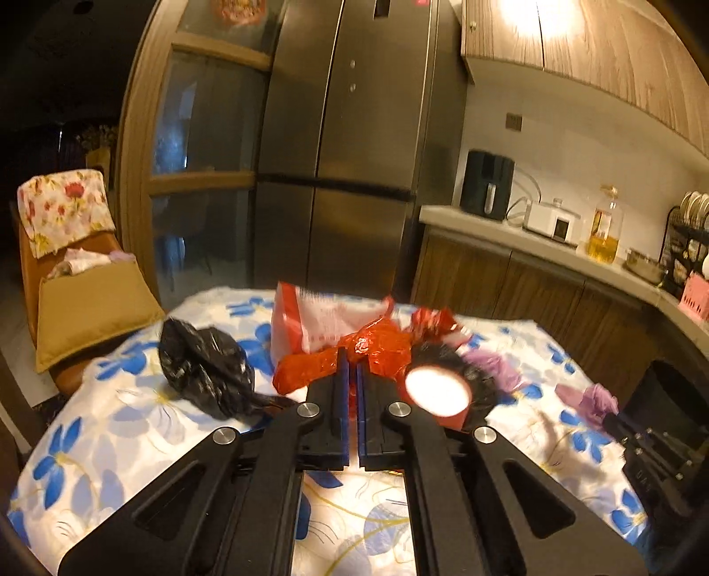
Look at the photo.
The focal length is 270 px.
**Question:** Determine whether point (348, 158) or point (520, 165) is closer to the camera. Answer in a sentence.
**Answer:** Point (348, 158) sits closer.

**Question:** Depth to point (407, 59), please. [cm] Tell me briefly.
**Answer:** Around 63.6 cm.

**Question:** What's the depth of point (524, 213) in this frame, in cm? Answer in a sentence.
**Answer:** The depth is 110.7 cm.

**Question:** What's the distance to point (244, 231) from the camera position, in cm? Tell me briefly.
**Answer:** 126.3 cm or so.

